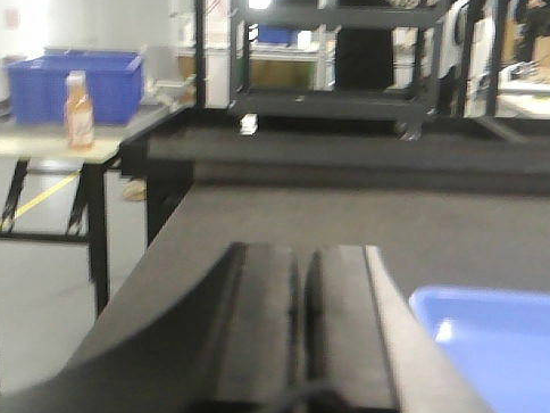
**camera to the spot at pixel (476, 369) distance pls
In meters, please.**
That's 0.497 m.

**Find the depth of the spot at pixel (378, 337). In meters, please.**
Close to 0.086 m.

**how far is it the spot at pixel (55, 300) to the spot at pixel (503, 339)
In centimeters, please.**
Roughly 211.5 cm in a straight line.

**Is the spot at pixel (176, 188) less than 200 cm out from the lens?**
yep

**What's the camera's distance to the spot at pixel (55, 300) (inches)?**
Looks like 91.8 in.

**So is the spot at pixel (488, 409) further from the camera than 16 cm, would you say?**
nope

